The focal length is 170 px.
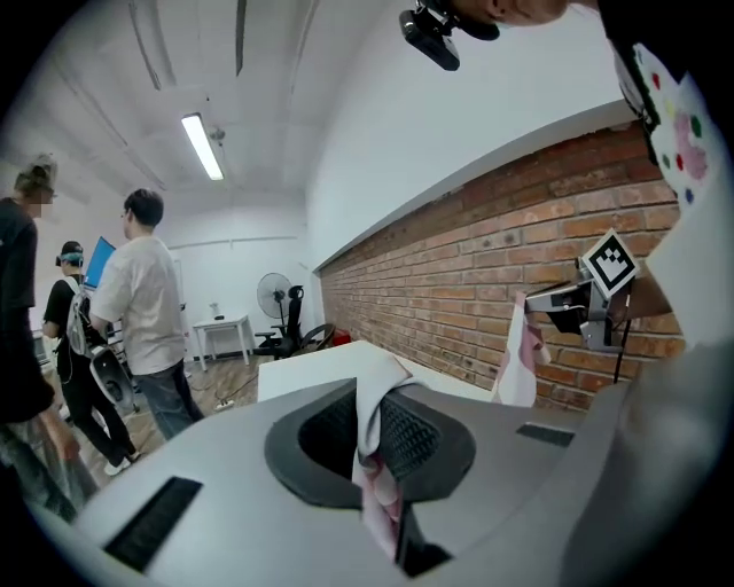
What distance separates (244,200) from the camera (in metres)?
2.680

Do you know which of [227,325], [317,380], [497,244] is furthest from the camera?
[227,325]

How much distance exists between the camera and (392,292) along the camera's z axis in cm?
110.6

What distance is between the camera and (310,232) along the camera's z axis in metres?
2.948

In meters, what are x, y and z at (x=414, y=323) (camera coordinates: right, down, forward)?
(0.288, 0.176, 0.933)

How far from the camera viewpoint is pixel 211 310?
2.564 m

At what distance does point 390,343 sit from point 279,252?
2.813 m

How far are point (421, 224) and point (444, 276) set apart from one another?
29.2cm

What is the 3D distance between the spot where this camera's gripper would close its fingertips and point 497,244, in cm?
62.1

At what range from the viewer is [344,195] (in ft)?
4.246

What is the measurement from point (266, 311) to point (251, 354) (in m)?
0.931

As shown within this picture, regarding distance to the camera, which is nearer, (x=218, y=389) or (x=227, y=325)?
(x=218, y=389)

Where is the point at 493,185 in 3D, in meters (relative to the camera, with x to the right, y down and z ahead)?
(0.445, -0.367, 0.447)

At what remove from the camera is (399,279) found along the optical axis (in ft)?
3.354

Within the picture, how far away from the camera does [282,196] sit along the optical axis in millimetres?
2978

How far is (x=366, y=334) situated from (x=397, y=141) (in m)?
1.430

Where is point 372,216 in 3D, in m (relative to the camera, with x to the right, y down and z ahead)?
(0.052, -0.445, 0.949)

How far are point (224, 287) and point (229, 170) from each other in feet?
6.736

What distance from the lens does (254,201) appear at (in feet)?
9.050

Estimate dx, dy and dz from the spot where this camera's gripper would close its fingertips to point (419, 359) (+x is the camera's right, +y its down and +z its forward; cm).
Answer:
(31.1, 32.8, 80.7)

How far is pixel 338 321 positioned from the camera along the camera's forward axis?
238.2cm

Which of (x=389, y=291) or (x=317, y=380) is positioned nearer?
(x=317, y=380)

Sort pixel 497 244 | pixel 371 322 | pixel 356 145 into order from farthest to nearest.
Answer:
pixel 371 322 > pixel 356 145 > pixel 497 244

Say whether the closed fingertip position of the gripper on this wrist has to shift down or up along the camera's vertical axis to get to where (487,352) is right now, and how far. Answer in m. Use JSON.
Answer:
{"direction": "down", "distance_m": 0.173}

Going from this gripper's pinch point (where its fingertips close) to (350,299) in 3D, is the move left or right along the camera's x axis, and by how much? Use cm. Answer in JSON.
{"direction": "left", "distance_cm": 14.6}

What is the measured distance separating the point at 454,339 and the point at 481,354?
13.6cm

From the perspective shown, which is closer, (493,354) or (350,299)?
(493,354)
